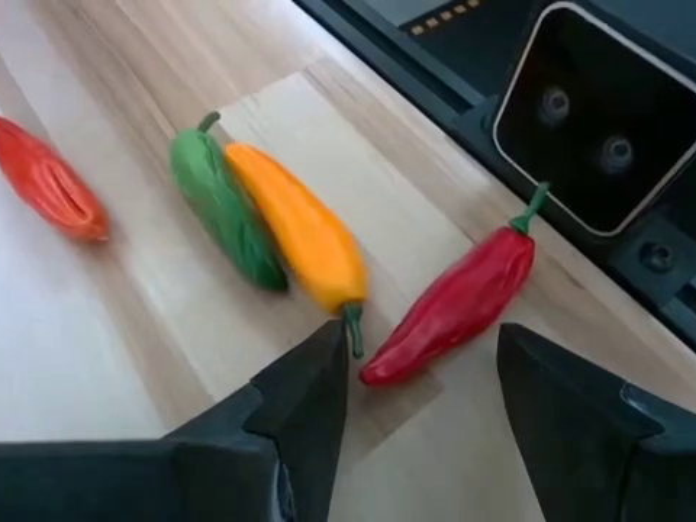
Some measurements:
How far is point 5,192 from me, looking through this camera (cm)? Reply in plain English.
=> Point 5,192 sits 13.9 cm from the camera.
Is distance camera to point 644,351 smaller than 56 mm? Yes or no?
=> No
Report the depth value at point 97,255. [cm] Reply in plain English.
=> The camera is separated from point 97,255 by 12.7 cm.
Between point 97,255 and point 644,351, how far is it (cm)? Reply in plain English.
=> The Euclidean distance from point 644,351 to point 97,255 measures 14.2 cm.
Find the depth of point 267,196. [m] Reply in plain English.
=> The range from the camera to point 267,196 is 0.120 m.
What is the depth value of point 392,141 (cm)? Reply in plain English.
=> The distance between the lens and point 392,141 is 14.6 cm.
